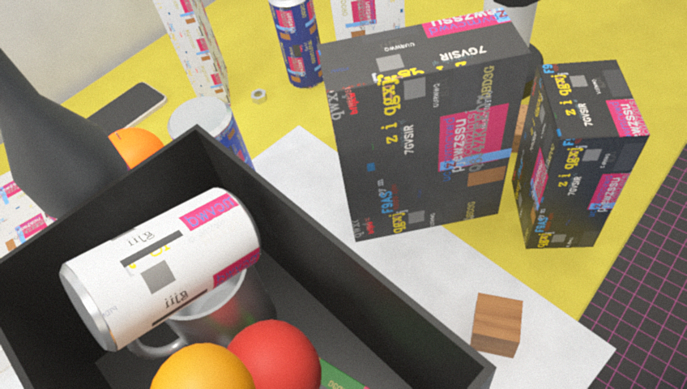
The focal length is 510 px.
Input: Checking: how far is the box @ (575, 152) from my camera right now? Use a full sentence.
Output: From the viewpoint of this photo, the box @ (575, 152) is 39.6 centimetres away.
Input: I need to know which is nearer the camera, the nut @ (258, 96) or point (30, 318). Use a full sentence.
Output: For the nut @ (258, 96) versus point (30, 318), closer to the camera is point (30, 318).
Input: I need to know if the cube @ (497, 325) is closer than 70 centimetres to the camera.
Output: Yes.
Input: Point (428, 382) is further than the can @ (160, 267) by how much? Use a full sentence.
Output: With the can @ (160, 267) set to zero depth, point (428, 382) sits at 5.9 centimetres.
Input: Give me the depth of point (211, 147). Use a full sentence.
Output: Looking through the camera, point (211, 147) is about 42.3 centimetres away.
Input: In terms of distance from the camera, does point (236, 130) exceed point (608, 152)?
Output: Yes.
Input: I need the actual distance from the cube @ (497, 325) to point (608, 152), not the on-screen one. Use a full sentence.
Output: From the cube @ (497, 325) to point (608, 152) it is 16.5 centimetres.
